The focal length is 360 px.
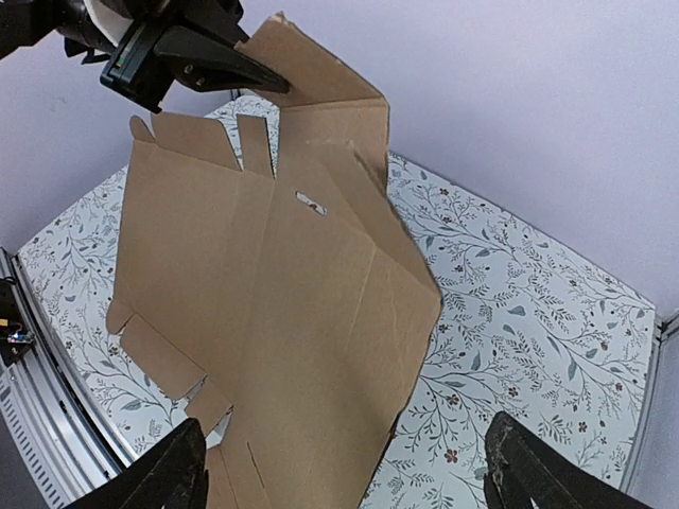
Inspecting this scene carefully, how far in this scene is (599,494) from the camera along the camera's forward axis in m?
0.050

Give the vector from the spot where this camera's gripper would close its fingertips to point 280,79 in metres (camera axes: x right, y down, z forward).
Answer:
(-0.035, -0.150, 0.091)

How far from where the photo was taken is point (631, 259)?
0.512 metres

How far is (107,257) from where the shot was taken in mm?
555

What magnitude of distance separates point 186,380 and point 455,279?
0.423 m

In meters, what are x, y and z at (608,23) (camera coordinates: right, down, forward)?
(0.364, -0.311, 0.329)

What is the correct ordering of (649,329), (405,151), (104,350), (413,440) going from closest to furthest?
(413,440), (104,350), (649,329), (405,151)

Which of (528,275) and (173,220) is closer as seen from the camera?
(173,220)

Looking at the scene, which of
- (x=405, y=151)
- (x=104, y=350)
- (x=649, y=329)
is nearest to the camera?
(x=104, y=350)

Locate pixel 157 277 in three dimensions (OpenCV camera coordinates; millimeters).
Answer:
(-243, 33, 437)

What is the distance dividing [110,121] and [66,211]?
22.5 centimetres

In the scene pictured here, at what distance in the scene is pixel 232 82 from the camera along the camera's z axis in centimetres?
20.1

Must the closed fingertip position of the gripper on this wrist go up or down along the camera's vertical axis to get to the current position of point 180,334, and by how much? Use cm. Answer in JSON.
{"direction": "down", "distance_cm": 5.6}

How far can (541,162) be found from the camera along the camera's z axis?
541 millimetres

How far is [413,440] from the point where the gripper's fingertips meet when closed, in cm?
36.5

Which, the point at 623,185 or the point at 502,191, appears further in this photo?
the point at 502,191

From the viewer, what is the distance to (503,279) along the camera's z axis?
552 millimetres

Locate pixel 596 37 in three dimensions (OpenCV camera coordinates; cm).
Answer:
(35.5, -29.9, 35.3)

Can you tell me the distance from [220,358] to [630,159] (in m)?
0.656

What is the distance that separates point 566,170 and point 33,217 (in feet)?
3.493

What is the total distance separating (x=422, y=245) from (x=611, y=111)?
379mm

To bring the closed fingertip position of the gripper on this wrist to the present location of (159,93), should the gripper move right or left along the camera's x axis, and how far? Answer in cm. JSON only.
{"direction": "left", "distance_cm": 12.1}

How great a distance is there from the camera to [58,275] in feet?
1.725

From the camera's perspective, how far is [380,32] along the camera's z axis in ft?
1.881

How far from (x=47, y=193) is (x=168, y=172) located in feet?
1.583

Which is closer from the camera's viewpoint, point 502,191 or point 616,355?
point 616,355

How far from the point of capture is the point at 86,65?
545 mm
